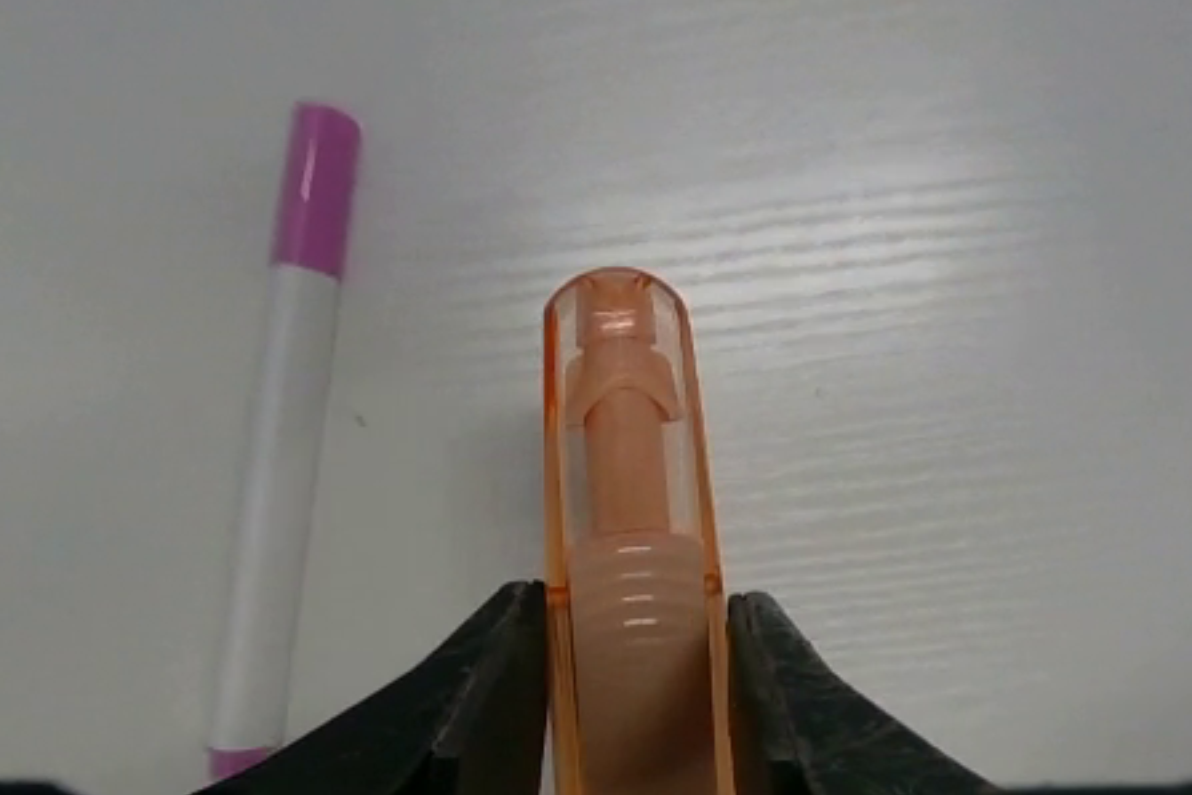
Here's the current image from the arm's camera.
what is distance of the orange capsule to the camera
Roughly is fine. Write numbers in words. fourteen centimetres
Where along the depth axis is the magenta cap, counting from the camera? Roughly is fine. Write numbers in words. nineteen centimetres
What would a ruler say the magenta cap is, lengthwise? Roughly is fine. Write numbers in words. three centimetres
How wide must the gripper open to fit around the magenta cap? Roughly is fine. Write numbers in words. one centimetre
